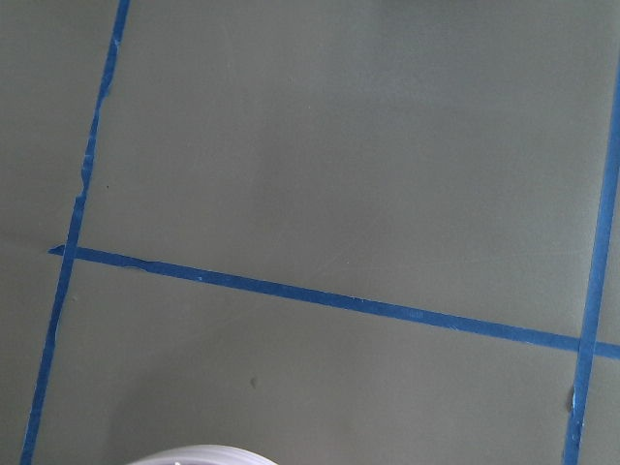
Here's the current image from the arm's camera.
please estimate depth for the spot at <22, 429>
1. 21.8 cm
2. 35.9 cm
2. 35.9 cm
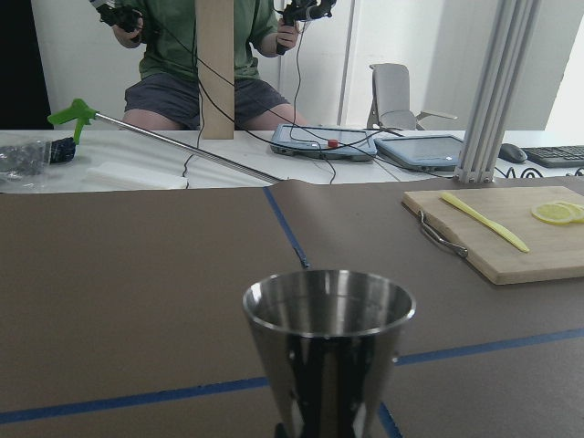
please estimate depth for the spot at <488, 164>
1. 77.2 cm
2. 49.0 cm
1. 77.2 cm
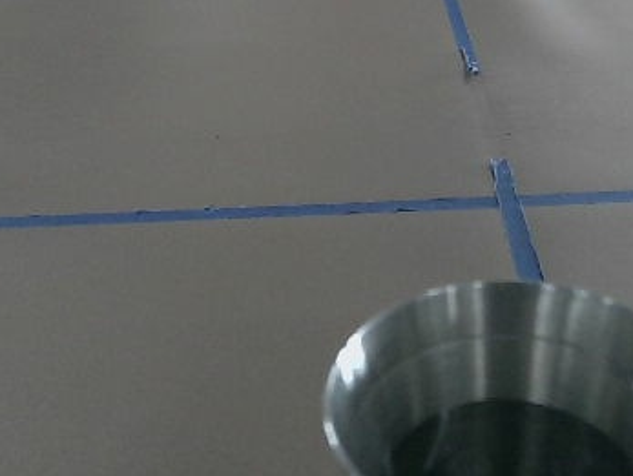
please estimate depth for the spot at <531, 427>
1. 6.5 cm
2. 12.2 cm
2. 12.2 cm
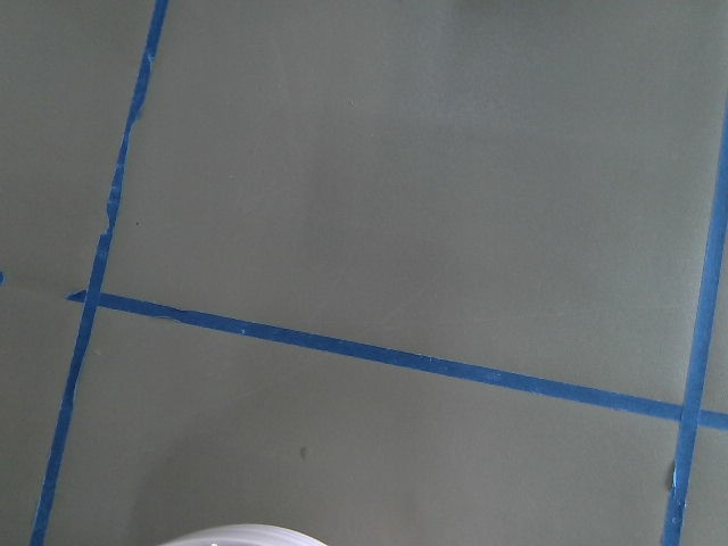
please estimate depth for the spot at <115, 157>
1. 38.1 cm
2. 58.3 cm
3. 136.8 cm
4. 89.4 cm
1. 38.1 cm
